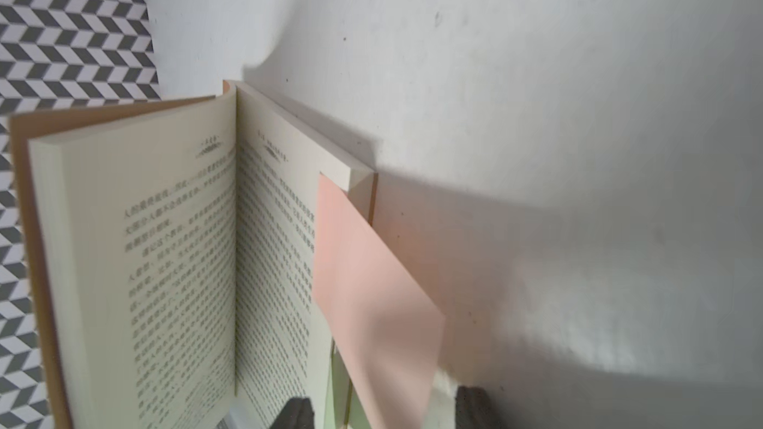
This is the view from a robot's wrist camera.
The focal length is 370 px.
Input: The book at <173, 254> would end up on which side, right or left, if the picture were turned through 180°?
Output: right
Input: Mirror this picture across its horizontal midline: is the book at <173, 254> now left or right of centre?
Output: left
